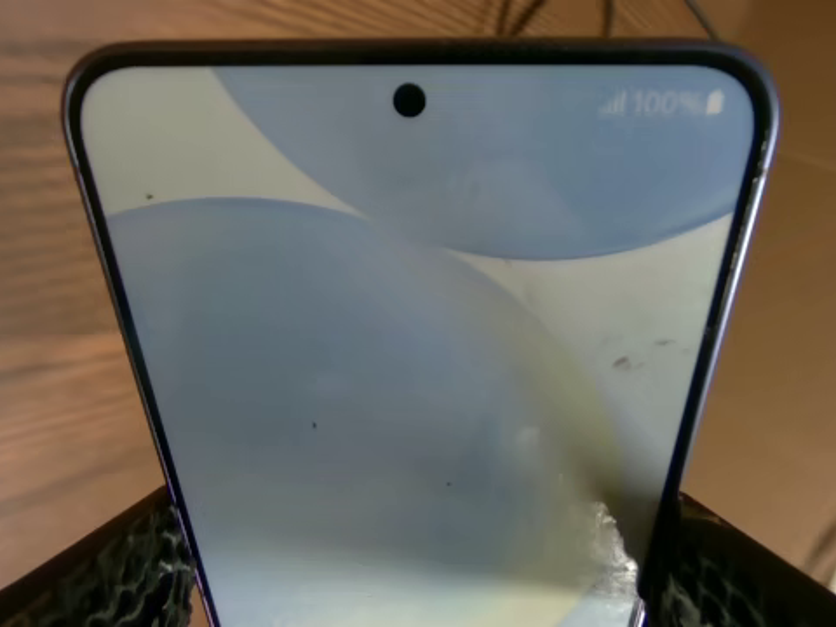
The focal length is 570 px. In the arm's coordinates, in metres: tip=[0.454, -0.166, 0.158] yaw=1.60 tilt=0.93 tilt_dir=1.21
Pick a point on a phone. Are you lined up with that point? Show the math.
Phone: at (422, 227)
Going straight down, the gripper lands at: (424, 514)
Offset right in the image ≈ 0.006 m
Offset up in the image ≈ 0.053 m
Image right, in the arm's axes = (cos(yaw), sin(yaw)) = (cos(1.60), sin(1.60)) = (-0.029, 1.000)
Image up, in the arm's axes = (-sin(yaw), cos(yaw)) = (-1.000, -0.029)
Move = offset right × image right + offset up × image up = 0.006 × (-0.029, 1.000) + 0.053 × (-1.000, -0.029) = (-0.053, 0.004) m
Goal = tip + move = (0.454, -0.166) + (-0.053, 0.004) = (0.401, -0.162) m
Distance to move = √((-0.053)² + 0.004²) = 0.053 m
Lined up (within 0.02 m)? 0.053 ≥ 0.02, so no
